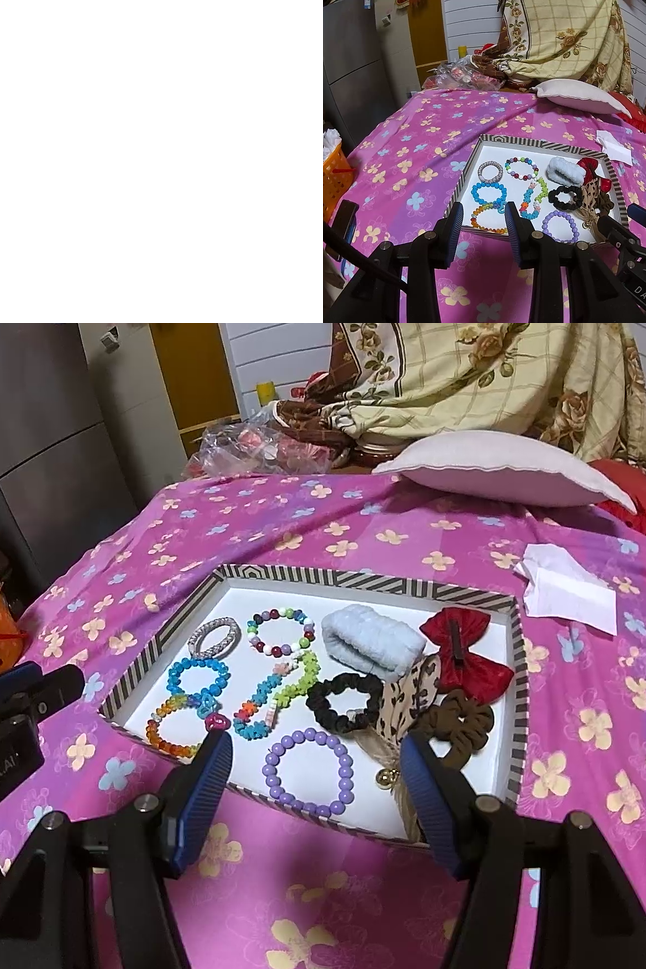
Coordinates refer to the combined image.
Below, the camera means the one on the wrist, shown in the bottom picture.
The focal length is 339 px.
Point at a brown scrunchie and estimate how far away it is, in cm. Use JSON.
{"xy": [460, 727], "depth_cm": 20.7}
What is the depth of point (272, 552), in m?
0.47
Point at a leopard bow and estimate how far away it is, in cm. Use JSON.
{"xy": [408, 702], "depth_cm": 21.9}
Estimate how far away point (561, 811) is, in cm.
16.8
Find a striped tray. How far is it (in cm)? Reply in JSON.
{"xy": [357, 583], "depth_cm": 33.6}
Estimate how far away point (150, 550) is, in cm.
56.9
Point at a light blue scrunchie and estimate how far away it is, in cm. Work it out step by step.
Location: (372, 640)
Edge pixels: (356, 670), (383, 614)
Apparent span = sqrt((383 - 356)^2 + (670 - 614)^2) = 62 px
Real span ≈ 5.2 cm
Distance from the camera = focal length * real span / apparent span = 339 * 5.2 / 62 = 28.4 cm
